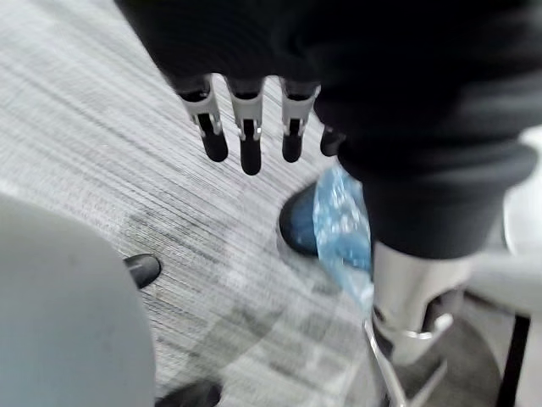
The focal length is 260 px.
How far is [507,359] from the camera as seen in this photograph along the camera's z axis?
2.806 ft

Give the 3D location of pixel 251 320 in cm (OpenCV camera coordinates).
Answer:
(-5.9, 25.1, 58.1)

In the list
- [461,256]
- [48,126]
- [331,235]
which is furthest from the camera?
[48,126]

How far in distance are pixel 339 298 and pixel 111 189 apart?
1.922 feet

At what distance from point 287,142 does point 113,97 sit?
1.768 feet

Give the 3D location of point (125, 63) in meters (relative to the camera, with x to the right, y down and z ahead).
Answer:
(-0.328, -0.317, 0.554)

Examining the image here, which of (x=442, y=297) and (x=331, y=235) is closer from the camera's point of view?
(x=442, y=297)

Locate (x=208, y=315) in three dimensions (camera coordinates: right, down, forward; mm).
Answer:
(-148, 226, 548)

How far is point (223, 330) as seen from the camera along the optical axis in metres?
0.556

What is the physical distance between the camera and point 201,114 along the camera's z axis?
0.137m

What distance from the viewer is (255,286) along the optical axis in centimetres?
59.3

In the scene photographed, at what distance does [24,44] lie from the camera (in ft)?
1.612

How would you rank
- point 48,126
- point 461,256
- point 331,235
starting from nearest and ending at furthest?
point 461,256 → point 331,235 → point 48,126

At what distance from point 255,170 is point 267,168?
0.461 m

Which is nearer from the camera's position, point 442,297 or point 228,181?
point 442,297

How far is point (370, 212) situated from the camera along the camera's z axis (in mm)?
66

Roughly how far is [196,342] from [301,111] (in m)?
0.543

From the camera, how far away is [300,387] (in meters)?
0.600

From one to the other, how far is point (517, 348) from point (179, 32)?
124.8 centimetres

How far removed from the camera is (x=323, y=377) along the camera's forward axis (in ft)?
2.049

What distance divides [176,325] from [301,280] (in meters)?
0.295

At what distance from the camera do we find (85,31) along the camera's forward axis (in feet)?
1.750

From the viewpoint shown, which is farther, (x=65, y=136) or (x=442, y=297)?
(x=65, y=136)
